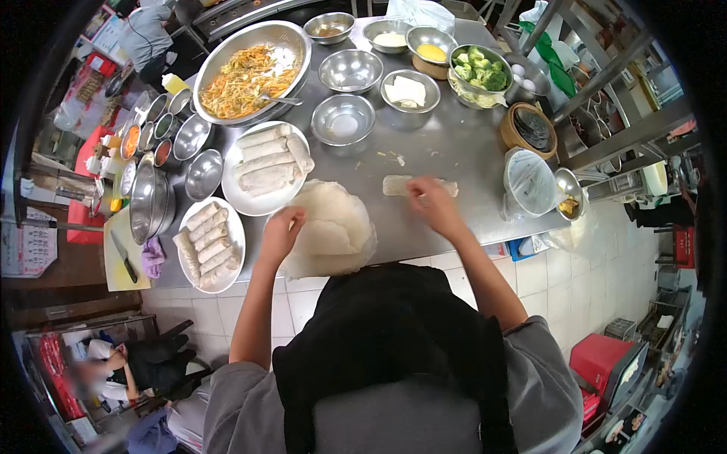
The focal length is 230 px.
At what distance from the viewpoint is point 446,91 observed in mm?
595

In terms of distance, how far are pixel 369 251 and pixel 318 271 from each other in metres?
0.13

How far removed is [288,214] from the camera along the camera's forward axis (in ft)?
1.45

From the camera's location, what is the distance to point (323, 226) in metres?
0.54

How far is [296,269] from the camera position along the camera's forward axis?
0.55 m

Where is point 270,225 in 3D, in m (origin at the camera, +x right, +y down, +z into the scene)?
(-0.163, -0.021, 0.420)

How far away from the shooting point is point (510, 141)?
491 millimetres

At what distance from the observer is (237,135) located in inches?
23.26

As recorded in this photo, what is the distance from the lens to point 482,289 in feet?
1.14

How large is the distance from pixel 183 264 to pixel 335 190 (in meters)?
0.48

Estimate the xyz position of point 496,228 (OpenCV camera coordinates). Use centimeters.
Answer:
(35.1, -2.0, 51.1)

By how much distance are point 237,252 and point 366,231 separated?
13.15 inches

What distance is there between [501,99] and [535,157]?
0.18m

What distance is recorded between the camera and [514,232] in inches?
20.00

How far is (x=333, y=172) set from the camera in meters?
0.57

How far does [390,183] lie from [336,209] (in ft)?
0.46

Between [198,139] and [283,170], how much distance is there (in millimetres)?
401

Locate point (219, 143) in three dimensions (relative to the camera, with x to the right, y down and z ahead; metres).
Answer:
(-0.436, -0.295, 0.606)
